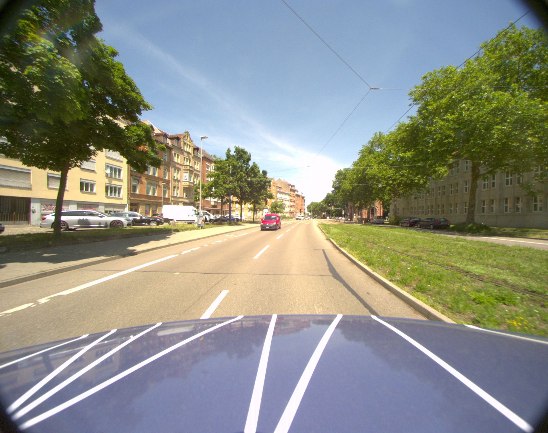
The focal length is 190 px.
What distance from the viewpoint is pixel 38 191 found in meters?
19.5

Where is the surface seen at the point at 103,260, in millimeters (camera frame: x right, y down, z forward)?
(-6239, 1506, 7001)

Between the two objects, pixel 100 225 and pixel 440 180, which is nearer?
pixel 100 225

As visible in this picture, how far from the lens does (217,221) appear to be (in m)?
28.8

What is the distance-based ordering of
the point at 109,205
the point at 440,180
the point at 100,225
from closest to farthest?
the point at 100,225 < the point at 109,205 < the point at 440,180

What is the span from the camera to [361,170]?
34.8 metres

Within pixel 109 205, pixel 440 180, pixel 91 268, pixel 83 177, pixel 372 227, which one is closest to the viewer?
pixel 91 268

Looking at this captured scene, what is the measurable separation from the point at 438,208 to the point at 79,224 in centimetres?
5273

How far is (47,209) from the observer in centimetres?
2035

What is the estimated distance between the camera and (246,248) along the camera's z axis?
32.8 ft

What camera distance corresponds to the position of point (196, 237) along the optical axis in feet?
43.9

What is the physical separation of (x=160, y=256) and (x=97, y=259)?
203 centimetres

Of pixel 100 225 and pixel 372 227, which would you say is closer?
pixel 100 225

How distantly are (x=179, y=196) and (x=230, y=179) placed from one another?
2322 centimetres

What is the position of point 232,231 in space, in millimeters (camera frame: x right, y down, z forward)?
(-4130, 1254, 18830)

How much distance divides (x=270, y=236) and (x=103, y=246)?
9.68 m

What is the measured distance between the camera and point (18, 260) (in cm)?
620

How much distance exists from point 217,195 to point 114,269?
15634 millimetres

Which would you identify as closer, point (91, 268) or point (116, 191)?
point (91, 268)

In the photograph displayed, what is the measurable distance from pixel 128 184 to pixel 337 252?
3358 cm

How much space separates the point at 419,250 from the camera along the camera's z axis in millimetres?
8110

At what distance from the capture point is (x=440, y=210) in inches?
1497

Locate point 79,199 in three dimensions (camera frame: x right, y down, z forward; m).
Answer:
(-23.39, -2.29, 22.98)
